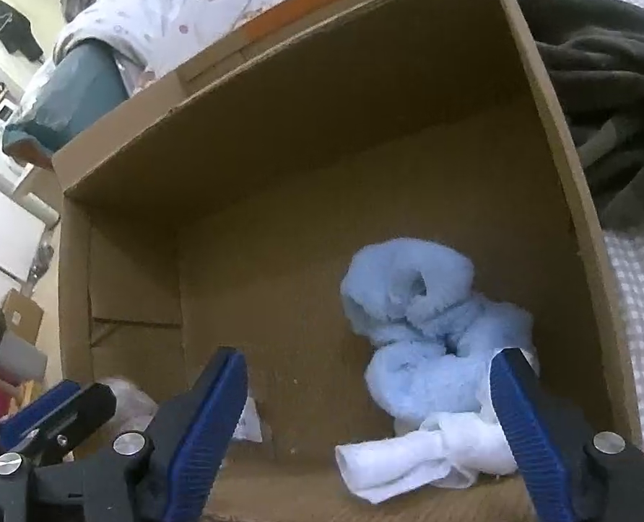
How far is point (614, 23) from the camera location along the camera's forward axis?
175 millimetres

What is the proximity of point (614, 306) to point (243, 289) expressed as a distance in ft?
0.775

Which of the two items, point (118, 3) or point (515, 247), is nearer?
point (515, 247)

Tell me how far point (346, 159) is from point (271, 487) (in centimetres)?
18.7

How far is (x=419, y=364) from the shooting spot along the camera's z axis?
18.1cm

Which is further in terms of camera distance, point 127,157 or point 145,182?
point 145,182

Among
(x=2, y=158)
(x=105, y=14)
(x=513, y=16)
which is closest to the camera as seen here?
(x=513, y=16)

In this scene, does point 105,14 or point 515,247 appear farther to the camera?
point 105,14

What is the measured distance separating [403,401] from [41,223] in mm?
3015

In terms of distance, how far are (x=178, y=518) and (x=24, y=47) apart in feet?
11.840

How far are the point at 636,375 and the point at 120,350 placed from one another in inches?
11.73

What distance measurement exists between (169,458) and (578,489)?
77 mm

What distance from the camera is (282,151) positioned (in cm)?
24.8

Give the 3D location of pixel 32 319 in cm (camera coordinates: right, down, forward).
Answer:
(-145.9, 30.4, 186.7)

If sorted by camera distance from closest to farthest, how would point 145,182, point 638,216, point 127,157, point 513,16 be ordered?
point 513,16, point 638,216, point 127,157, point 145,182

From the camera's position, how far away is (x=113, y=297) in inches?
10.94

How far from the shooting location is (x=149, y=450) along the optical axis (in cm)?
7.8

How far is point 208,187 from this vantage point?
11.08 inches

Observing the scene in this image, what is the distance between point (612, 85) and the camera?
0.560ft

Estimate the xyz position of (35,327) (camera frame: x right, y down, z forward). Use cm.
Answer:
(-143.5, 34.1, 186.5)

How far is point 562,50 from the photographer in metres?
0.182

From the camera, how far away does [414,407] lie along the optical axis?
170 millimetres

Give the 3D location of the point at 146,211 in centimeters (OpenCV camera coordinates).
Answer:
(-12.7, -3.4, 30.2)
